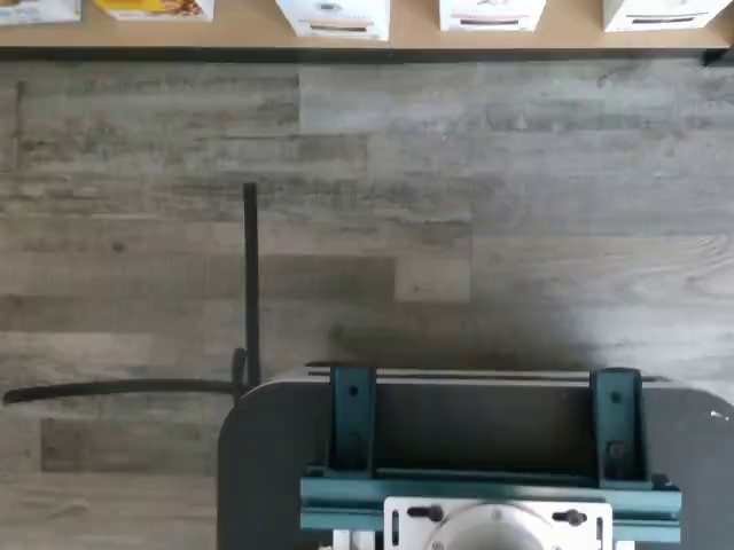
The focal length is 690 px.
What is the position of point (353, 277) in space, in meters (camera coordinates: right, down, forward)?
(-0.033, -0.014, 0.986)

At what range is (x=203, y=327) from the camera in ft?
3.31

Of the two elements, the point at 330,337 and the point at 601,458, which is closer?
the point at 601,458

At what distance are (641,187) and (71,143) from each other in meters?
0.81

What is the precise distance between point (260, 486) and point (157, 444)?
0.41 meters

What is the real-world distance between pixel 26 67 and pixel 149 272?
354 mm

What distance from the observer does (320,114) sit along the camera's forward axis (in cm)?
98.4

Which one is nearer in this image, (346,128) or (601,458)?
(601,458)

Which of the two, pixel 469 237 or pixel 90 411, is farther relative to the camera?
pixel 90 411

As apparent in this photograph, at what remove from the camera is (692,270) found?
938mm

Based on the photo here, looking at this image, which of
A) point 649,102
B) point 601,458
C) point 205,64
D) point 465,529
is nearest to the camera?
point 465,529

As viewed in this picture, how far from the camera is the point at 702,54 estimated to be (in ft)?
3.00

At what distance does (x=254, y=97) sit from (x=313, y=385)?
19.92 inches

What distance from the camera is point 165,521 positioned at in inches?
40.04

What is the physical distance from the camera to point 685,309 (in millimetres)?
941

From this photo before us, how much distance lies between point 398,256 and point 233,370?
293 millimetres

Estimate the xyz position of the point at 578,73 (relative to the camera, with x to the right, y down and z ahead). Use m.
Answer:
(0.275, -0.291, 0.947)

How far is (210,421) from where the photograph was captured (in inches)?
39.80

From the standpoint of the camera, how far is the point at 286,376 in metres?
0.70

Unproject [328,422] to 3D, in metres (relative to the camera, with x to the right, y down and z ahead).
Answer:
(-0.046, 0.129, 0.663)

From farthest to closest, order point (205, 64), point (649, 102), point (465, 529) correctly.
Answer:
1. point (205, 64)
2. point (649, 102)
3. point (465, 529)

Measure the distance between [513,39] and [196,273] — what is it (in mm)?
540

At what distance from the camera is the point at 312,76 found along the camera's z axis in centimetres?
98.5
